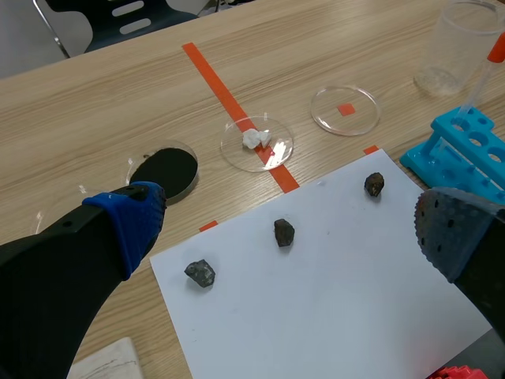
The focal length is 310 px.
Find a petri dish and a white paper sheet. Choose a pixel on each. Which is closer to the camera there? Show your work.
Petri dish: pixel (344, 110), depth: about 41.7 cm
White paper sheet: pixel (348, 303), depth: about 28.7 cm
Compare the depths: 28.7 < 41.7
Closer: white paper sheet
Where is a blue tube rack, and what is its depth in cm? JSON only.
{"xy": [461, 170], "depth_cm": 34.4}
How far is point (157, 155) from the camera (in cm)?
38.2
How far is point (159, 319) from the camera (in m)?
0.285
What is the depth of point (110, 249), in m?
0.090
